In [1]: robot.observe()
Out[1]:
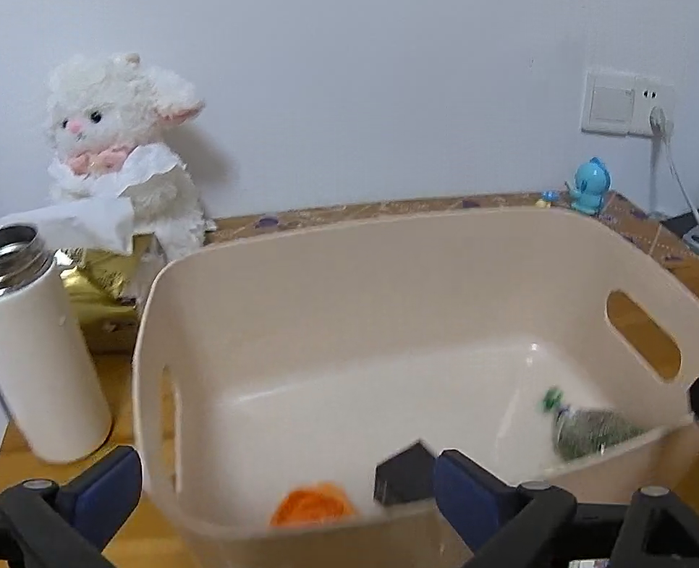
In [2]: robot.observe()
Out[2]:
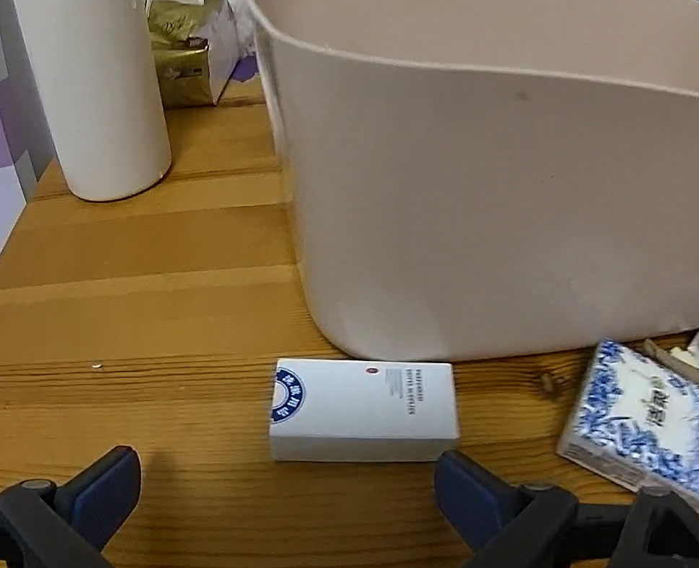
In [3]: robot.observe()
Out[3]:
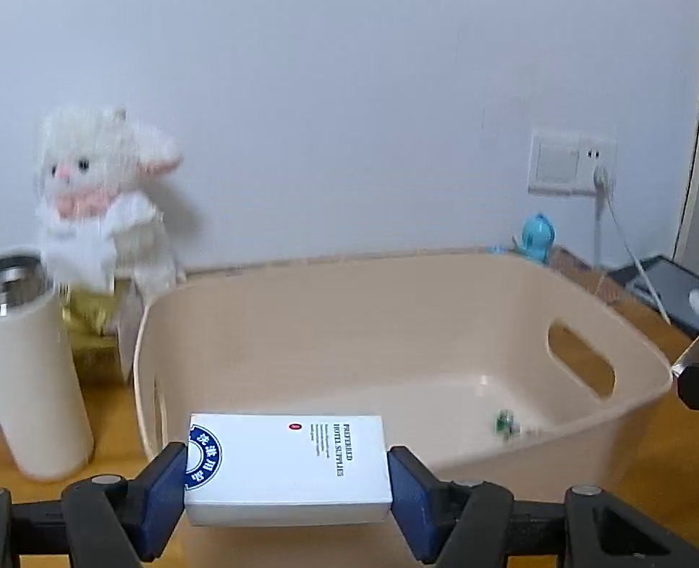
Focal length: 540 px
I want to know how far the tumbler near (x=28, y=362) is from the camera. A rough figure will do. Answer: 28 centimeters
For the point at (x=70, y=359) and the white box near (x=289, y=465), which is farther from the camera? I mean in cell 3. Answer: the point at (x=70, y=359)
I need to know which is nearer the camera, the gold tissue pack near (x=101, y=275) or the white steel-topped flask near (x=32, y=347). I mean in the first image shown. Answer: the white steel-topped flask
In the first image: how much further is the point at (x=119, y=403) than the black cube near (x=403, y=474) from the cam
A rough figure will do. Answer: 9 centimeters
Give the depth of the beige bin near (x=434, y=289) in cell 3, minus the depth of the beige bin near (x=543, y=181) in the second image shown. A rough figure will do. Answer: 29 centimeters
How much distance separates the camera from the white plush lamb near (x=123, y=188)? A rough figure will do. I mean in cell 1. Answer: 43 centimeters
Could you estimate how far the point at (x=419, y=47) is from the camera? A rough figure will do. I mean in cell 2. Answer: 29 centimeters
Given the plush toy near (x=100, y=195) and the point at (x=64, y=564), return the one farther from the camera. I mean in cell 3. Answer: the plush toy near (x=100, y=195)
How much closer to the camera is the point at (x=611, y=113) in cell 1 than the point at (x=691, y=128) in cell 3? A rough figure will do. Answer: 15 centimeters
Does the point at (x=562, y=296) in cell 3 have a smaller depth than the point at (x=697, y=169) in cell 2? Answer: no
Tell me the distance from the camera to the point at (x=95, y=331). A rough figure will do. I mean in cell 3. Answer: 42 centimeters
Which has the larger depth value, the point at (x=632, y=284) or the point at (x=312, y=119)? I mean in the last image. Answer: the point at (x=632, y=284)
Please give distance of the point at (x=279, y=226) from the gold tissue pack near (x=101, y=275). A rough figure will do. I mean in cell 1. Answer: 24 centimeters
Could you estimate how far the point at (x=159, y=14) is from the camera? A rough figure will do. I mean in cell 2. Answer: 34 centimeters
